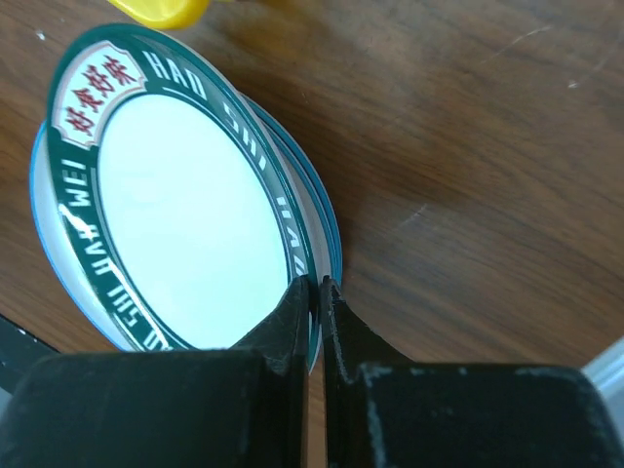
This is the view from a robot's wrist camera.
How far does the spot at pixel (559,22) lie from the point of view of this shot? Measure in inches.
The spot at pixel (559,22) sits about 6.0 inches away.
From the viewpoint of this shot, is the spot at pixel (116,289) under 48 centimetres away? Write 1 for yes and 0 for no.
1
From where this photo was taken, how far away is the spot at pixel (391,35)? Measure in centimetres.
About 17.3 centimetres.
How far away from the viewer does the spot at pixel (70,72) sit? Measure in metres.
0.183 metres, roughly.
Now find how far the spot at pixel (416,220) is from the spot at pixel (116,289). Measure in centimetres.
Somewhere around 20.0 centimetres.
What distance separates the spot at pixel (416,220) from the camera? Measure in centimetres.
It's about 20.6 centimetres away.
